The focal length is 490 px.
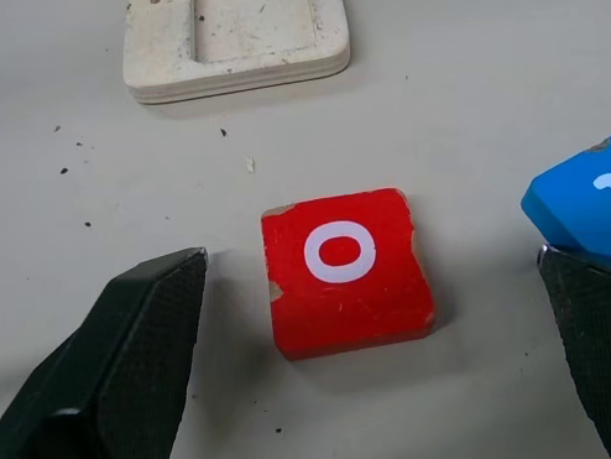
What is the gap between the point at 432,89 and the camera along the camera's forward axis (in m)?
0.132

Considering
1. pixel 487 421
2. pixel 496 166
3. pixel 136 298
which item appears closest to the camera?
pixel 136 298

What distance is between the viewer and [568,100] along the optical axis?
12.6cm

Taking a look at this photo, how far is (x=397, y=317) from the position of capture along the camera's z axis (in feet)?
0.322

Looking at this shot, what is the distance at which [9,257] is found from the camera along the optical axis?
0.408 feet

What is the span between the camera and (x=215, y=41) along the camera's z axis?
14.6 cm

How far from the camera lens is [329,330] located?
9.8cm

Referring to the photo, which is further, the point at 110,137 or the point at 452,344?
the point at 110,137

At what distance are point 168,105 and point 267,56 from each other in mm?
32

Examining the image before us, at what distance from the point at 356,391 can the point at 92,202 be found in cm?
8.3

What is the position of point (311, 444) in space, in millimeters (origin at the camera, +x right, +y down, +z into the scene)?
(1, 43, 98)

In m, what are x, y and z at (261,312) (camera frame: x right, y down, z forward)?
(-0.010, 0.019, 0.111)

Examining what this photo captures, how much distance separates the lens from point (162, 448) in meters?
0.076

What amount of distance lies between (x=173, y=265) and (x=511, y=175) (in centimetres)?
8.3

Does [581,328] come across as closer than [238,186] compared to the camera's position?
Yes

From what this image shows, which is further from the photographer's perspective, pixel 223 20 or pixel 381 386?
pixel 223 20

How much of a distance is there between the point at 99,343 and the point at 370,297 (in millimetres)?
53

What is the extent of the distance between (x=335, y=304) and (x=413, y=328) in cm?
1.6

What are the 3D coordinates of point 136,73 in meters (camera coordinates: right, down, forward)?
(-0.048, -0.044, 0.138)

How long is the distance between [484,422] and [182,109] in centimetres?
11.1

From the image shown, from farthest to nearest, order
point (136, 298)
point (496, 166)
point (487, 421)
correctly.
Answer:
point (496, 166) > point (487, 421) > point (136, 298)

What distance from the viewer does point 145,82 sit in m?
0.137

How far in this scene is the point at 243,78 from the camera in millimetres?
136
